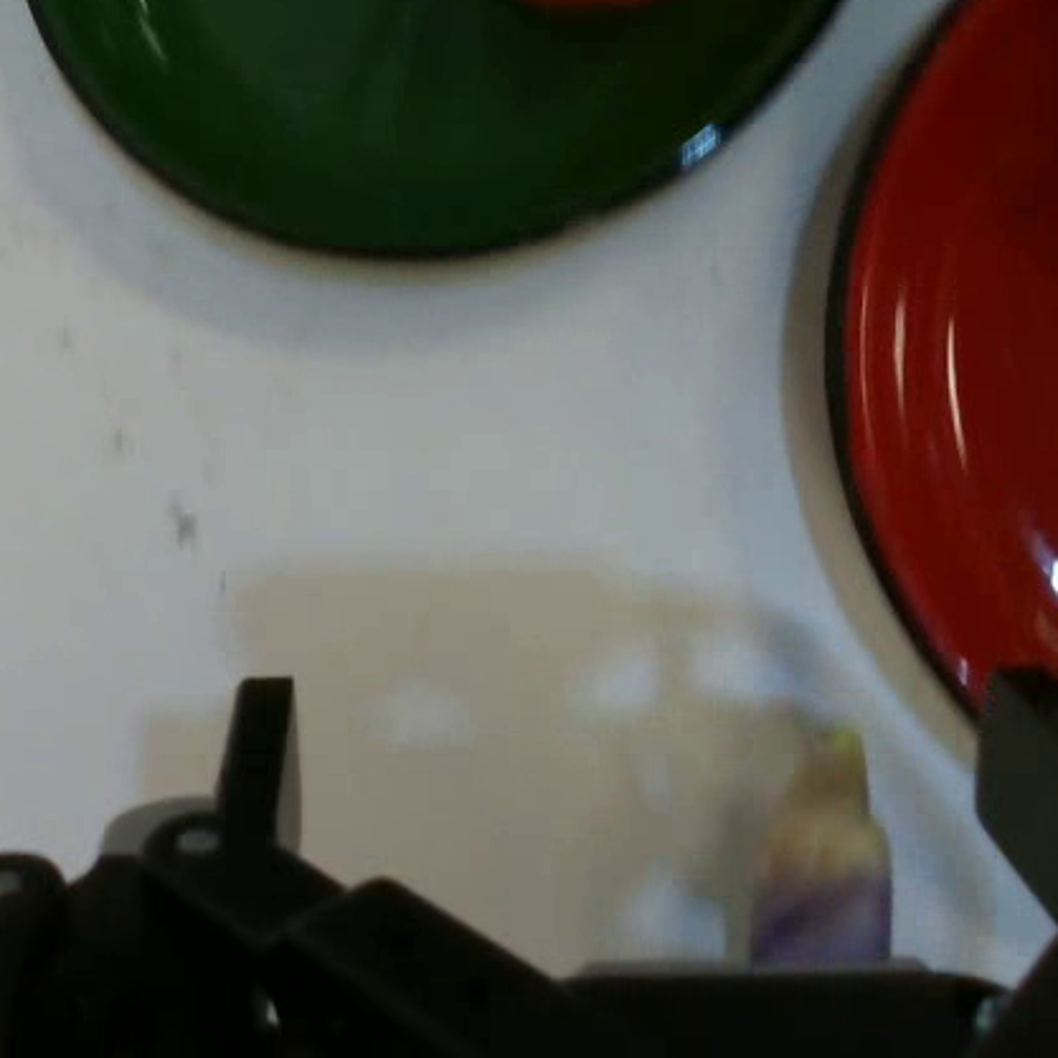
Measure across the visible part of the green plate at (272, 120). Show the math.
Actual size ~ 18.6 cm
Opposite edges: (49, 49), (805, 49)
Size in the image = 805 - 49 = 756 px
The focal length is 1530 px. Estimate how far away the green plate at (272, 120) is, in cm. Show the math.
Distance from the camera = focal length * actual size / size in the image = 1530 * 18.6 / 756 = 37.6 cm
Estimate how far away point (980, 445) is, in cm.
35.8
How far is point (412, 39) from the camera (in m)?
0.402
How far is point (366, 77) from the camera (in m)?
0.404
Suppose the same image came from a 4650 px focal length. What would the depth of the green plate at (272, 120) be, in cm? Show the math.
Distance from the camera = focal length * actual size / size in the image = 4650 * 18.6 / 756 = 114.4 cm
